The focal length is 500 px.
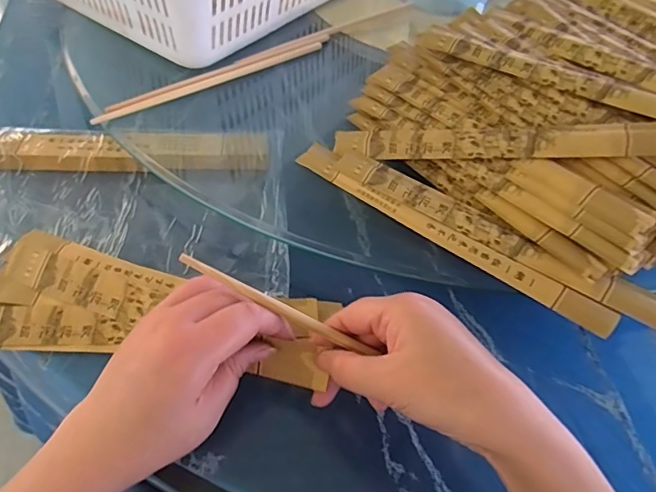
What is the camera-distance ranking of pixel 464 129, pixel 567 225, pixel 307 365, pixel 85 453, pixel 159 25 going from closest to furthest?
pixel 85 453
pixel 307 365
pixel 567 225
pixel 464 129
pixel 159 25

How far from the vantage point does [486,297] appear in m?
0.404

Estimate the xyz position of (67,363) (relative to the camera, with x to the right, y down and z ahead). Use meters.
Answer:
(-0.184, 0.083, 0.341)

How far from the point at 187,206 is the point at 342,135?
0.147 metres

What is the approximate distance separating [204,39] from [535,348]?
394 millimetres

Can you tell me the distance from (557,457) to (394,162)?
256 mm

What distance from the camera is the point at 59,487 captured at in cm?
26.1

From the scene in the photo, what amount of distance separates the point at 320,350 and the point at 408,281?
0.119 metres

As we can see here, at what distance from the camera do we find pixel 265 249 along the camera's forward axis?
1.338 feet

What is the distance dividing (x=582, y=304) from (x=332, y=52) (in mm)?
453

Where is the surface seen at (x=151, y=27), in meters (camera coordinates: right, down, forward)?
(-0.175, -0.217, 0.487)

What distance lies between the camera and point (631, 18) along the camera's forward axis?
0.485 metres

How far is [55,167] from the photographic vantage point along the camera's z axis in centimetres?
43.0

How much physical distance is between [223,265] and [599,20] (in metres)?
0.399

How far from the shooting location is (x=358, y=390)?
0.278 meters

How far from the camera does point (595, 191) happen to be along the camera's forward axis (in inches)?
14.54

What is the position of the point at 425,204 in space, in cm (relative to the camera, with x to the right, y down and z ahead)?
(7.4, -3.2, 39.6)

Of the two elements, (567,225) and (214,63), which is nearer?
(567,225)

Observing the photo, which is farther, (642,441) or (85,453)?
(642,441)

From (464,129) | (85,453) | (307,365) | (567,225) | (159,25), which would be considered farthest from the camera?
(159,25)

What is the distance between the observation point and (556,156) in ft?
1.270

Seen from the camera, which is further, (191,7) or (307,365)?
(191,7)

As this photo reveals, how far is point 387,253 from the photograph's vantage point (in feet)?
1.372
